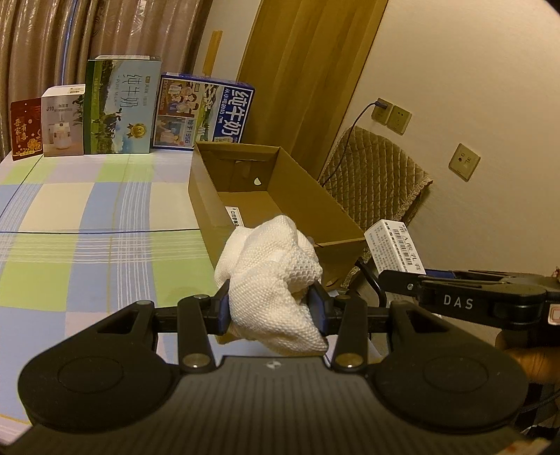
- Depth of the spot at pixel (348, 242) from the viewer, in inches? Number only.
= 14.9
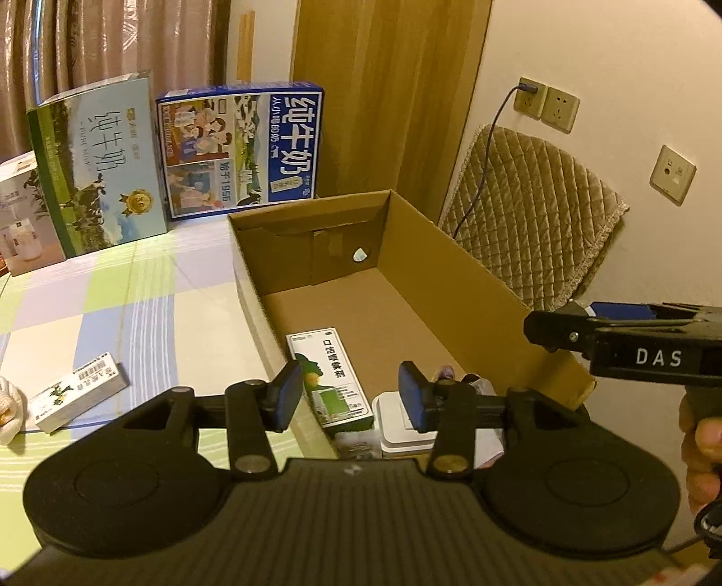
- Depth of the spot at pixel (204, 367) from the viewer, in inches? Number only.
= 13.5
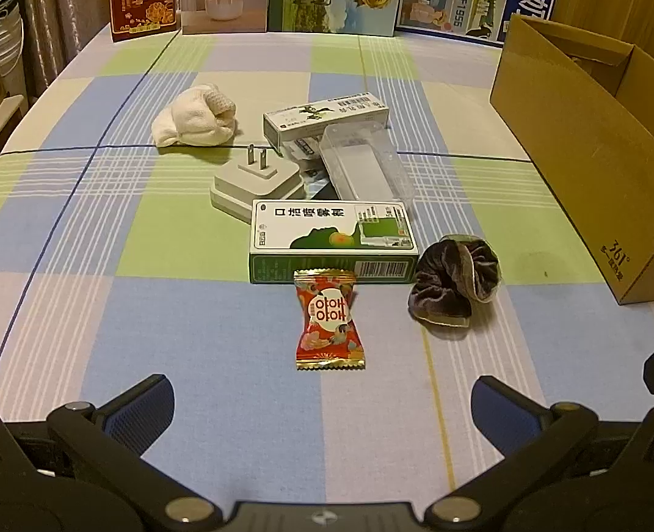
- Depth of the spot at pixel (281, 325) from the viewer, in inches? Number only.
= 11.6
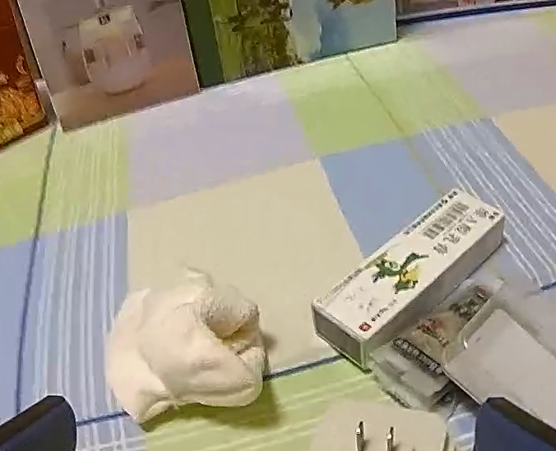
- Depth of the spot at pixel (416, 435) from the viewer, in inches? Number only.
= 9.8
